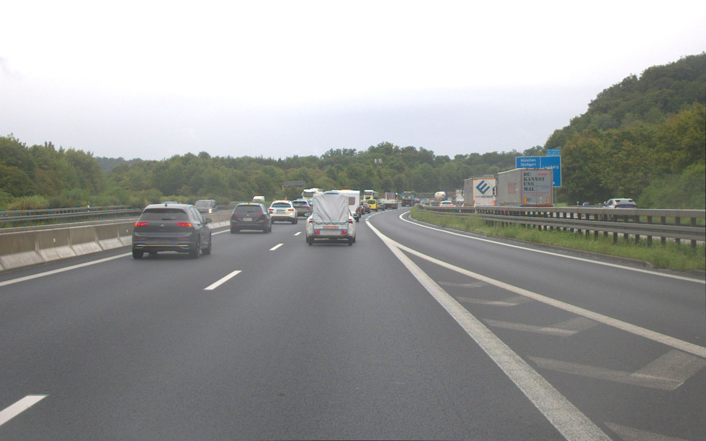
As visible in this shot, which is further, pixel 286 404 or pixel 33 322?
pixel 33 322

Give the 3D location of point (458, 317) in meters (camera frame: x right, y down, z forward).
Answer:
(1.42, 1.32, 16.52)

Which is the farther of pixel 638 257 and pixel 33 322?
pixel 638 257

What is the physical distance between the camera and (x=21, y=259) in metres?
27.2

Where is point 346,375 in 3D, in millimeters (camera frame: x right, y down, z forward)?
(-32, 1403, 11166)

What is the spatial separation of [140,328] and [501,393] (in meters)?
6.09

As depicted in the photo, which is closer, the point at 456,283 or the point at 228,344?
the point at 228,344

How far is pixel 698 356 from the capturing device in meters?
12.6

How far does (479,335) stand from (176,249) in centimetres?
1858

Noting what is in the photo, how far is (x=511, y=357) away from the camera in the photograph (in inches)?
488

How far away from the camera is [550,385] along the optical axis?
10.5 m

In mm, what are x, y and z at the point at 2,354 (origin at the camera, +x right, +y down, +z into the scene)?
(-3423, 1354, 12374)

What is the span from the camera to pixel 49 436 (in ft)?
26.8

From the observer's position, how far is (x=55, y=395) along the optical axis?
995cm

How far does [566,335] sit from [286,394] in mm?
5408

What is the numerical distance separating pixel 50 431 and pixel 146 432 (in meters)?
0.64

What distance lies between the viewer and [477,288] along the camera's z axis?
72.4 feet

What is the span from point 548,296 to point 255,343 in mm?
7916

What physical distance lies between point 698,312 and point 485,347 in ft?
17.8

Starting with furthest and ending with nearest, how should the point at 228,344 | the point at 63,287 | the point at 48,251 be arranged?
the point at 48,251 > the point at 63,287 > the point at 228,344

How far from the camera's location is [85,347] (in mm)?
13171

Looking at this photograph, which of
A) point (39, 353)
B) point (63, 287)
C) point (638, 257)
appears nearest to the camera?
point (39, 353)

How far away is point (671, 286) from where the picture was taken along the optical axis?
75.2 feet
